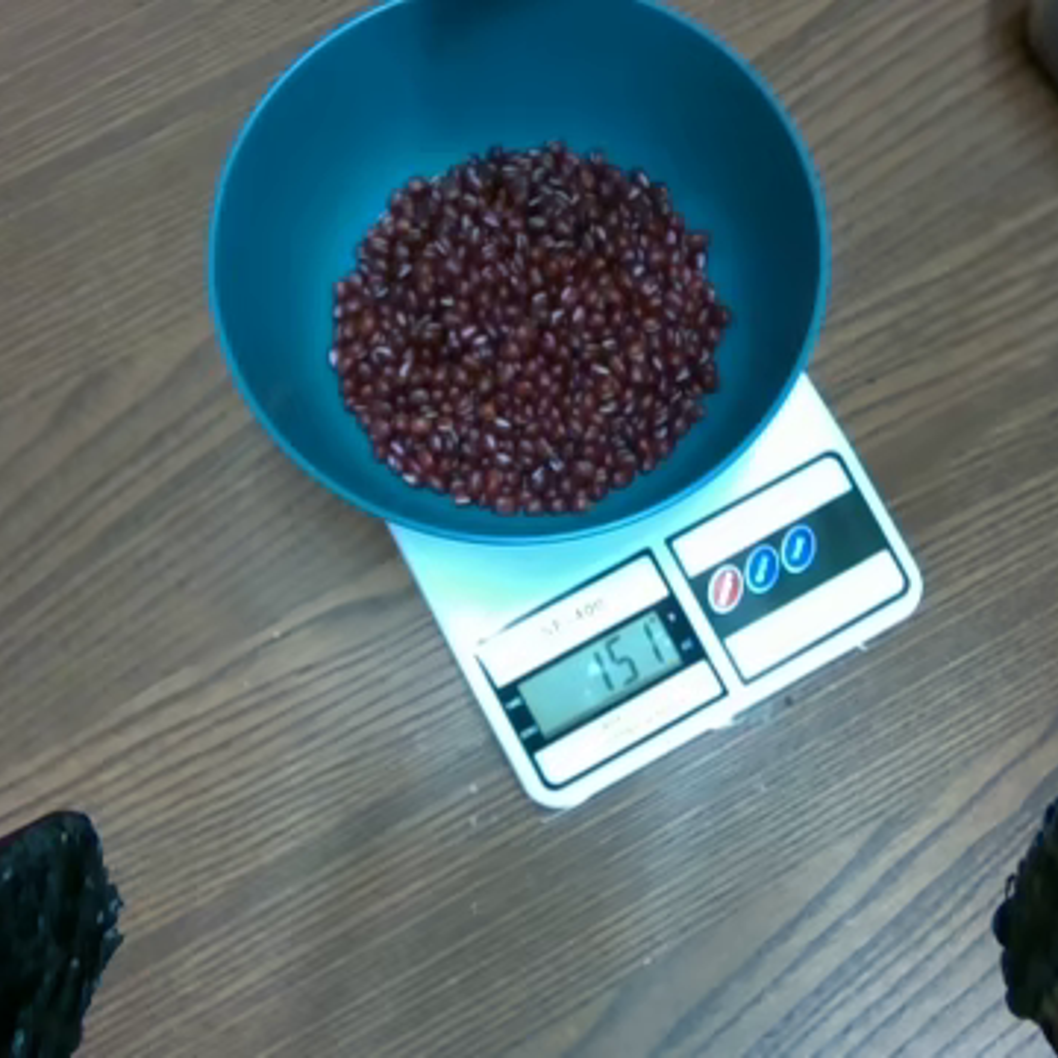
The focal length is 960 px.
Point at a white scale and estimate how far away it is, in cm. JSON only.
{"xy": [636, 630], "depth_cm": 32.1}
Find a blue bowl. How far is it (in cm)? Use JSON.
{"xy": [445, 77], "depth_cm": 30.0}
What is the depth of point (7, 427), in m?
0.354
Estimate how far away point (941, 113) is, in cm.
38.3
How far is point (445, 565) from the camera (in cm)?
32.3
